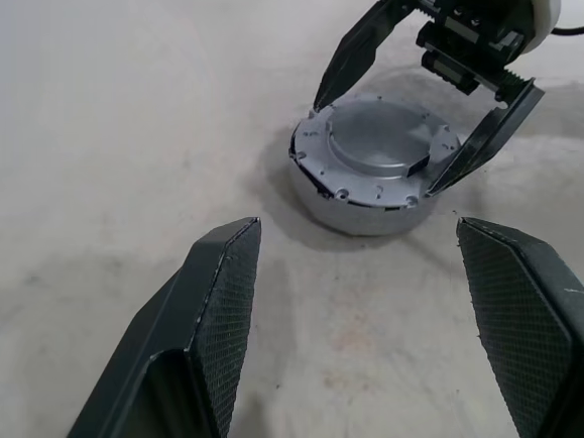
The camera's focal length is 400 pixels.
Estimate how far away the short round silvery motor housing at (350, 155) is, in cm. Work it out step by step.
True span ≈ 7.8 cm
Edge pixels: (294, 130), (427, 189)
Span in pixels = √((427 - 294)² + (189 - 130)²) = 145 px
Distance = focal length · true span / span in pixels = 400 · 7.8 / 145 = 21.5 cm
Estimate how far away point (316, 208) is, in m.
0.20
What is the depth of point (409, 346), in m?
0.17
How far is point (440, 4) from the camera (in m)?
0.19
